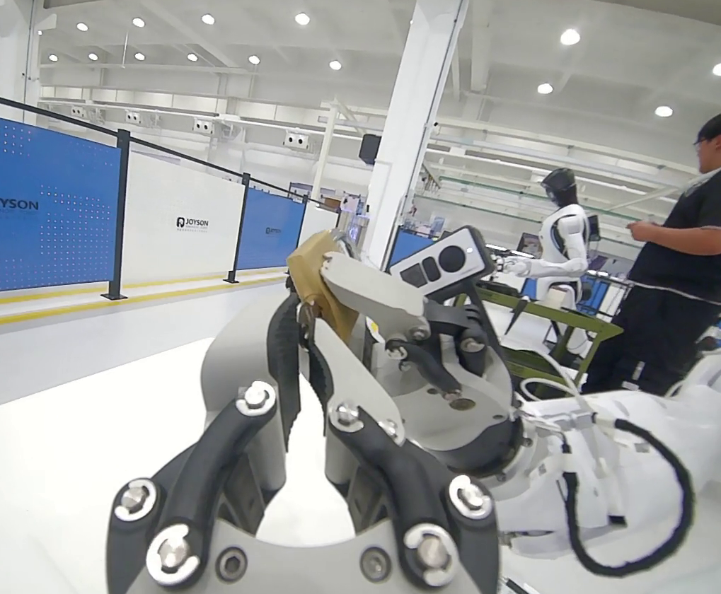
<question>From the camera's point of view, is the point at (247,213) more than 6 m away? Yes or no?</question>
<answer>No.</answer>
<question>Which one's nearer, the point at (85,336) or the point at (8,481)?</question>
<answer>The point at (8,481).</answer>
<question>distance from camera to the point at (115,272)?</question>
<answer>2.28 m.</answer>
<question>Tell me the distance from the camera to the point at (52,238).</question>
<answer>1.81 m.</answer>
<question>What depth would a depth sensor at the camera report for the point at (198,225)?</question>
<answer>2.98 m.</answer>
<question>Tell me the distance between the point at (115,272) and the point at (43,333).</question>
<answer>0.83 m.</answer>
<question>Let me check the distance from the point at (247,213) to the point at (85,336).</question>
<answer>2.25 m.</answer>
